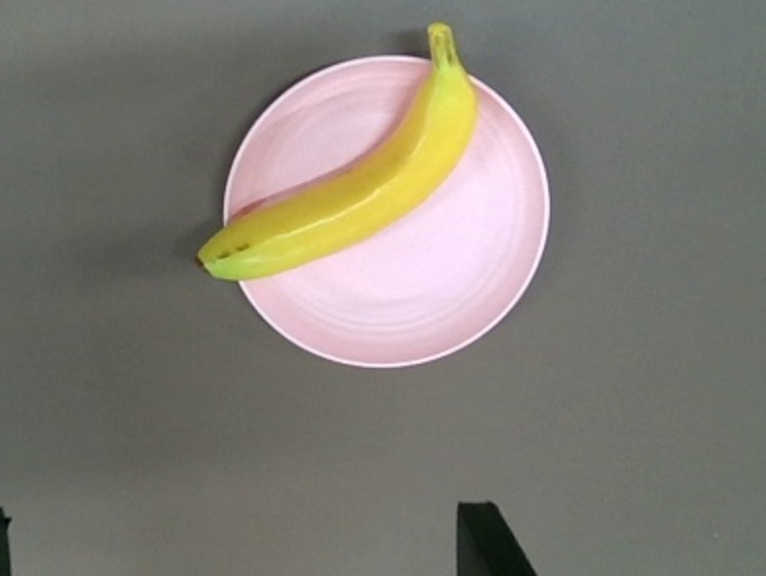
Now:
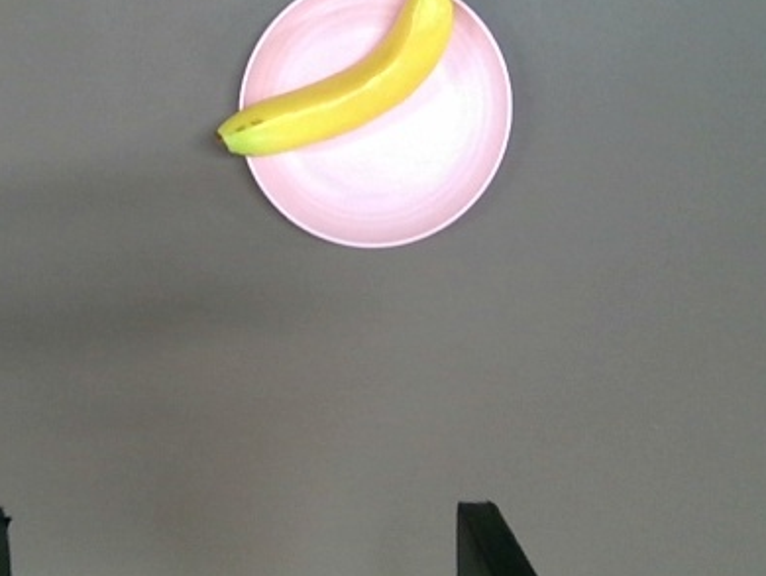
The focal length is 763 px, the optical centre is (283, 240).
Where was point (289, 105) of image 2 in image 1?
[282, 223]
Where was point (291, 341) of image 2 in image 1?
[299, 460]
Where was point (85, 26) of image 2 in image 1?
[40, 124]
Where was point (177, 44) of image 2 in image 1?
[149, 140]
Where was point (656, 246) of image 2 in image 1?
[721, 347]
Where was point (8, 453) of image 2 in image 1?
out of view
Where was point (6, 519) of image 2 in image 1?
on the gripper
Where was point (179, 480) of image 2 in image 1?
out of view
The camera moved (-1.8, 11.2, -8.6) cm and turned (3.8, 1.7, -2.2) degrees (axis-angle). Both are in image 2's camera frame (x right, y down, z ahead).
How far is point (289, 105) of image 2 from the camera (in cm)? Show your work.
Match in image 1: (282, 223)
Lens distortion: small
Without the rotation = (282, 223) rotated by (-3.8, -1.7, 2.2) degrees = (259, 273)
Parallax in y = 273 - 105 = 168 px
Pixels from centre = 273 - 240 = 33 px
Depth = (focal length * move down - pixels from centre * move ahead) / parallax = (763 * 11.2 - 33 * (-8.6)) / 168 = (8545.6 - (-283.8)) / 168 = 8829.4 / 168 = 52.6 cm
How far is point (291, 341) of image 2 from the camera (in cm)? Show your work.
Match in image 1: (299, 460)
Lens distortion: small
Without the rotation = (299, 460) rotated by (-3.8, -1.7, 2.2) degrees = (267, 516)
Parallax in y = 516 - 341 = 175 px
Pixels from centre = 516 - 240 = 276 px
Depth = (focal length * move down - pixels from centre * move ahead) / parallax = (763 * 11.2 - 276 * (-8.6)) / 175 = (8545.6 - (-2373.6)) / 175 = 10919.2 / 175 = 62.4 cm
